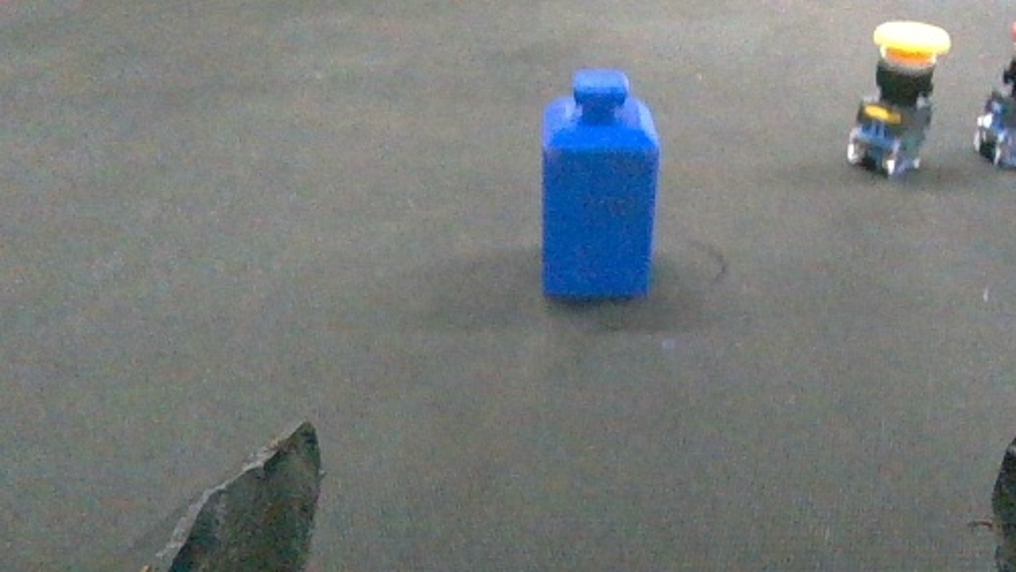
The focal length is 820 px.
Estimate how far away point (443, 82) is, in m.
0.610
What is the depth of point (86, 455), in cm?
27.2
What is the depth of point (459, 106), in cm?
56.6
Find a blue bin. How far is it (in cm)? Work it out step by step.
Position in the image: (601, 149)
Endpoints: (601, 69), (601, 297)
Span in the image = 297 - 69 = 228 px
Actual span ≈ 9.5 cm
Depth = focal length × actual span / span in the image = 820 × 9.5 / 228 = 34.2 cm
